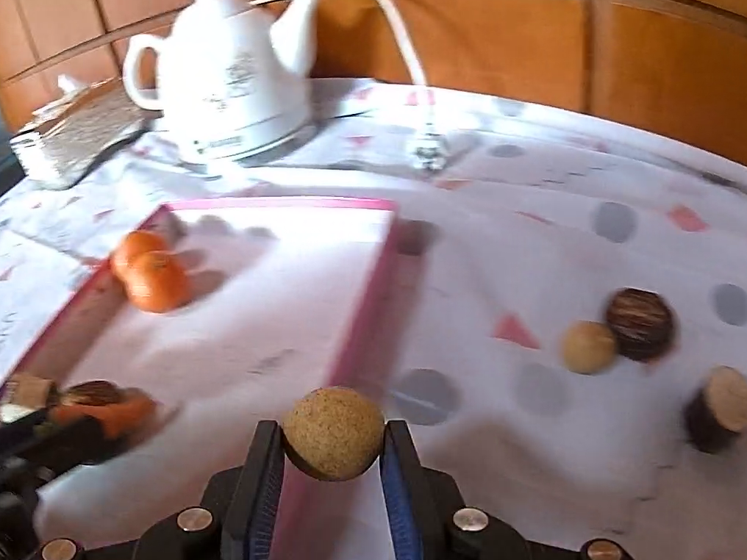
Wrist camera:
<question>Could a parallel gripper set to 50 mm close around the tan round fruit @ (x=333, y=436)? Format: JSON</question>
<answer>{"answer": true}</answer>
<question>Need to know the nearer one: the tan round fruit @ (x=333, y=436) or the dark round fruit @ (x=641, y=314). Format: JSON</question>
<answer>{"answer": "tan round fruit"}</answer>
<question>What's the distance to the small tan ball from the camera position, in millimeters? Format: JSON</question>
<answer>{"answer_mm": 187}</answer>
